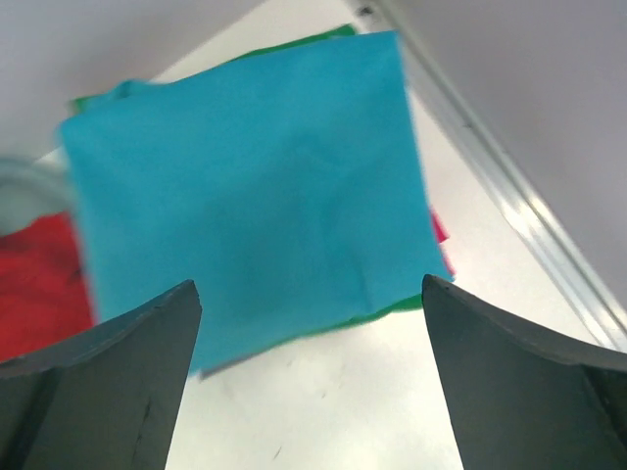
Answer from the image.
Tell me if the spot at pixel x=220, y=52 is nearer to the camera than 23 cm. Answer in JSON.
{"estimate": false}

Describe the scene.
Two dark gripper jaws are open above a pale surface where a folded teal-blue cloth lies on top of other cloth, with green and pinkish-red edges showing. Some red fabric is at the left. A silvery metal rail runs diagonally along the right side, next to a grey panel.

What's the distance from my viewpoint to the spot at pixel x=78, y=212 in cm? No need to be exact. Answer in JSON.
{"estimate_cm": 25}

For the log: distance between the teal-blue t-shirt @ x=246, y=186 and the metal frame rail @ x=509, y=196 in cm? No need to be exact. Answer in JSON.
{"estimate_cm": 25}

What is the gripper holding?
Nothing; its jaws are open.

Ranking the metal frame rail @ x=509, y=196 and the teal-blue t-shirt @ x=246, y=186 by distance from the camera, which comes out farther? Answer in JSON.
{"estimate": "metal frame rail"}

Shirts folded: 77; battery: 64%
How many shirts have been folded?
77 shirts

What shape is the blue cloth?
It is folded into a rough rectangle.

